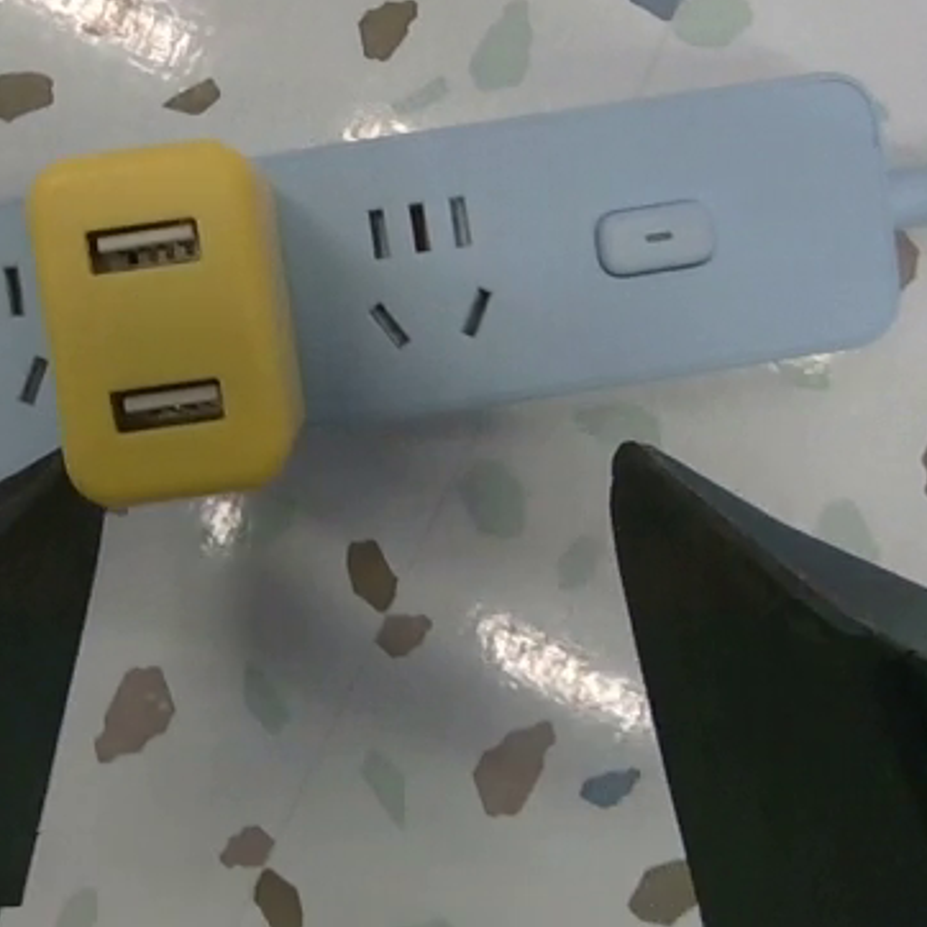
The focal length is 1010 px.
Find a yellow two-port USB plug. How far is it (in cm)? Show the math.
Location: (167, 321)
Endpoints: (142, 150), (193, 494)
Size in pixels = √((193 - 142)² + (494 - 150)²) = 348 px
True size ≈ 3.8 cm
Depth = focal length · true size / size in pixels = 1010 · 3.8 / 348 = 11.0 cm
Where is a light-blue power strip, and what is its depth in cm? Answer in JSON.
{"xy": [600, 244], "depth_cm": 15.6}
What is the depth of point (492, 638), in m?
0.188
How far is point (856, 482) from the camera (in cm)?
18.7
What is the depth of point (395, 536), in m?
0.187
